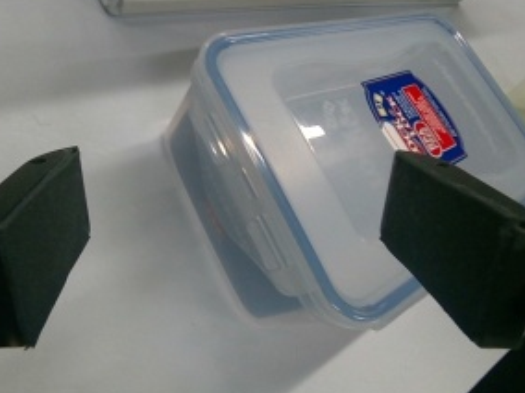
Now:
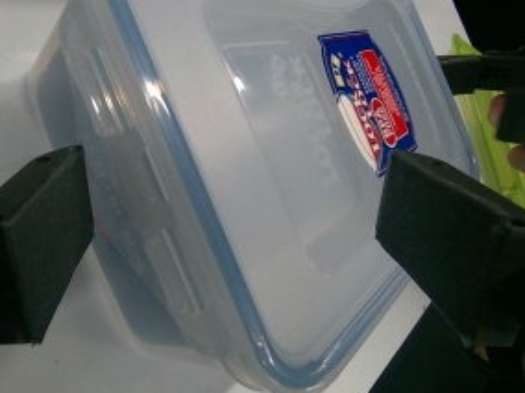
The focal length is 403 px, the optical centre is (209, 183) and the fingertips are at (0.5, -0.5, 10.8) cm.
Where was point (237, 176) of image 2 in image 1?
[304, 183]
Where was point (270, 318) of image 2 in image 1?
[335, 274]
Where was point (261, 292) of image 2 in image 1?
[327, 254]
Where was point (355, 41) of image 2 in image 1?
[397, 80]
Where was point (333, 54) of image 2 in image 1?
[376, 93]
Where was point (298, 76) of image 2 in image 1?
[345, 113]
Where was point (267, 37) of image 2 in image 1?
[319, 89]
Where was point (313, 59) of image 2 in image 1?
[358, 100]
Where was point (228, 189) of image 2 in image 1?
[298, 191]
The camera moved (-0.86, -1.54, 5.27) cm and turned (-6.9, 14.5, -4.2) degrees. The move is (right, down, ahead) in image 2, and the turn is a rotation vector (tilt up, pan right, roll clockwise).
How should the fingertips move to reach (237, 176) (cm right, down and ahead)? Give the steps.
In image 1: (304, 183)
Lens distortion: small
With the camera's turn undone = (304, 183) rotated by (6.9, -14.5, 4.2) degrees = (202, 138)
Disparity in y = 138 - 176 = -38 px
Pixels from centre = 138 - 183 = -45 px
Depth = (focal length × move down - pixels from centre × move ahead) / disparity = (403 × (-1.54) - (-45) × 5.27) / (-38) = (-620.62 - (-237.15)) / (-38) = -383.47 / (-38) = 10.1 cm
Right of the camera = (x - centre x) × depth / focal length = (237 - 209) × 10.1 / 403 = 0.7 cm
Down from the camera = (y - centre y) × depth / focal length = (176 - 183) × 10.1 / 403 = -0.2 cm
Offset = (right, down, depth) - fingertips = (0.7, -0.2, 10.1) - (0.5, -0.5, 10.8) = (0.2, 0.3, -0.7) cm
Between the fingers? yes
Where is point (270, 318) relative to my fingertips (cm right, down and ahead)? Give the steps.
In image 1: (335, 274)
Lens distortion: small
With the camera's turn undone = (335, 274) rotated by (6.9, -14.5, 4.2) degrees = (223, 226)
Disparity in y = 226 - 318 = -92 px
Pixels from centre = 226 - 183 = 43 px
Depth = (focal length × move down - pixels from centre × move ahead) / disparity = (403 × (-1.54) - 43 × 5.27) / (-92) = (-620.62 - 226.61) / (-92) = -847.23 / (-92) = 9.2 cm
Right of the camera = (x - centre x) × depth / focal length = (270 - 209) × 9.2 / 403 = 1.4 cm
Down from the camera = (y - centre y) × depth / focal length = (318 - 183) × 9.2 / 403 = 3.1 cm
Offset = (right, down, depth) - fingertips = (1.4, 3.1, 9.2) - (0.5, -0.5, 10.8) = (0.9, 3.6, -1.6) cm
Between the fingers? no
